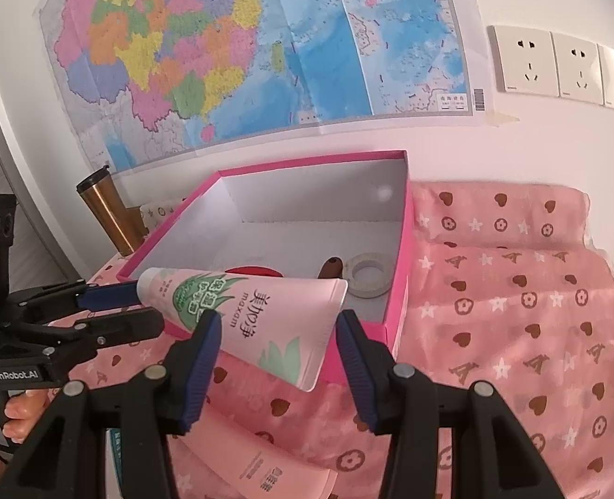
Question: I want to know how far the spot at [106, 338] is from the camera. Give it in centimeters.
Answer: 11.9 cm

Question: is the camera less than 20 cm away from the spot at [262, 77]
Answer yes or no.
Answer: no

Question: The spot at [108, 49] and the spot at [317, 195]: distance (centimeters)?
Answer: 52.6 cm

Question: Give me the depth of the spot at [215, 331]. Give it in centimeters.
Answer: 10.3 cm

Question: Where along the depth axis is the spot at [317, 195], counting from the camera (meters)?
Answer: 0.404 m

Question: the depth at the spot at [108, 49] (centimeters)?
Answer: 36.7 cm

